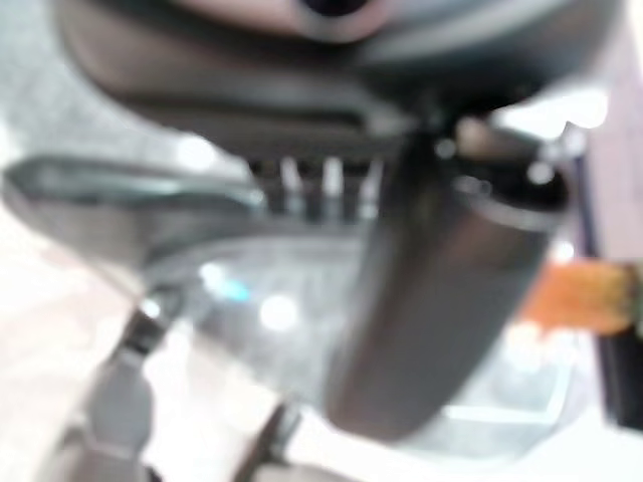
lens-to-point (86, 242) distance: 230 millimeters.
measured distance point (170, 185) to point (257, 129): 182 millimeters.
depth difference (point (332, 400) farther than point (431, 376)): 22 millimeters.
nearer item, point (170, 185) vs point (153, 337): Point (170, 185).
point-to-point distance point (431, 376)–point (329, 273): 176 millimeters.
